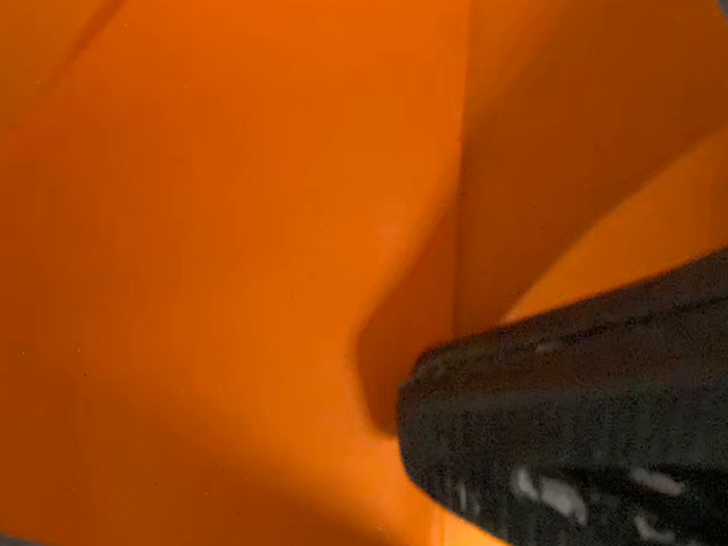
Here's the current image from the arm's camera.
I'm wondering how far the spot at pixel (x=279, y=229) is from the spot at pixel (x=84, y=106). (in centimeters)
2.2 centimeters
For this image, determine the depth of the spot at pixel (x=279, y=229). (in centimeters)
7.2 centimeters
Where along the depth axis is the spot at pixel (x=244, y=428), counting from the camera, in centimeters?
7.8 centimeters
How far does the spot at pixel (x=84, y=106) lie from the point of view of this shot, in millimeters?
65 millimeters
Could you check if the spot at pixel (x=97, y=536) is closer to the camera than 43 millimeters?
no
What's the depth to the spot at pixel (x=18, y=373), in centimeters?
6.9 centimeters
